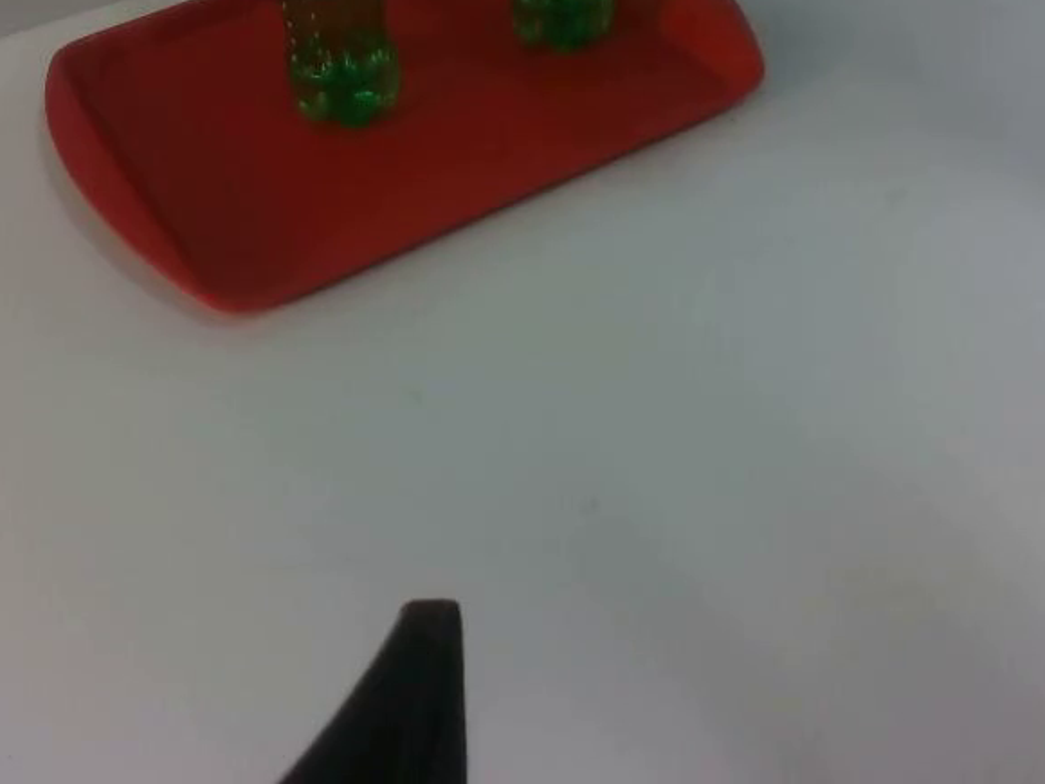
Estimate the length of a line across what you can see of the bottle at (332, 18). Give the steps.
Physical size ≈ 5.0 cm
Edges: (285, 24), (382, 12)
Size in pixels = sqrt((382 - 285)^2 + (24 - 12)^2) = 98 px
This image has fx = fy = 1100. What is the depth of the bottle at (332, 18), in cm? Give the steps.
Depth = focal length * physical size / size in pixels = 1100 * 5.0 / 98 = 56.1 cm
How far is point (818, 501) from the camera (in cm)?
45.7
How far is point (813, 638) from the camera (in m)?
0.418
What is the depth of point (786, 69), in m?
0.649
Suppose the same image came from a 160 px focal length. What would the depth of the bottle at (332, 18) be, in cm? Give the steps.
Depth = focal length * physical size / size in pixels = 160 * 5.0 / 98 = 8.2 cm
